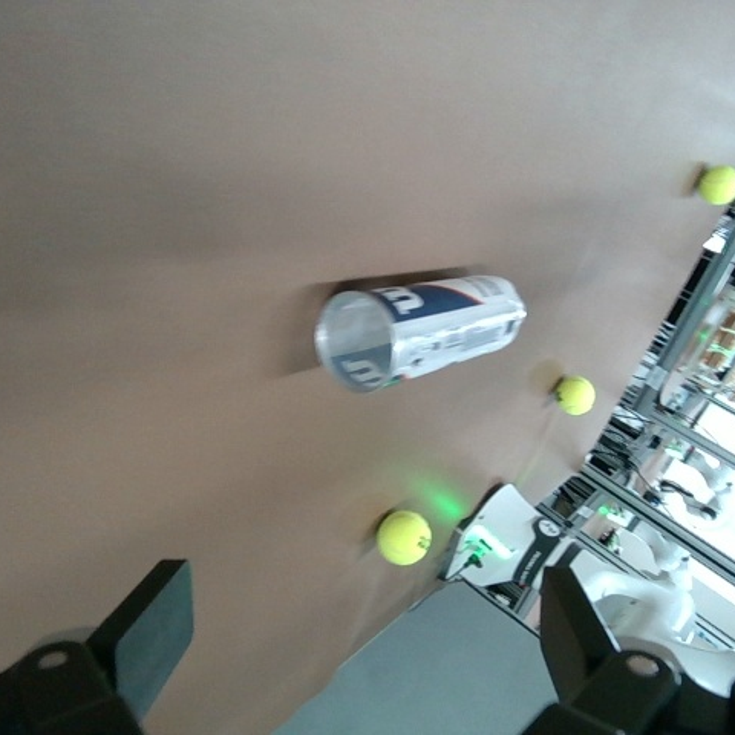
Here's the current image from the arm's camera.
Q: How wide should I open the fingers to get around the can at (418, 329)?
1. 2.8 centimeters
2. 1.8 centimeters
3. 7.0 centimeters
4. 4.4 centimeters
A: 3.
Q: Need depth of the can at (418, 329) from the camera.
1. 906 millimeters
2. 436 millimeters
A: 2.
